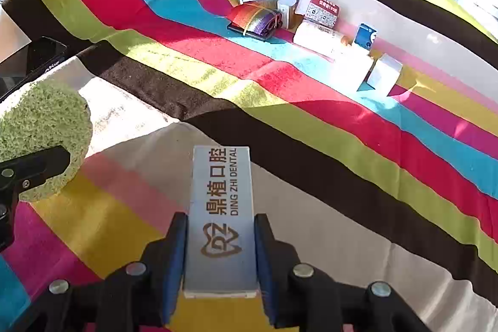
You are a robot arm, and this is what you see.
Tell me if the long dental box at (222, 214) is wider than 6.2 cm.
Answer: No
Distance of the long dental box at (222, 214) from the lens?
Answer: 4.3 in
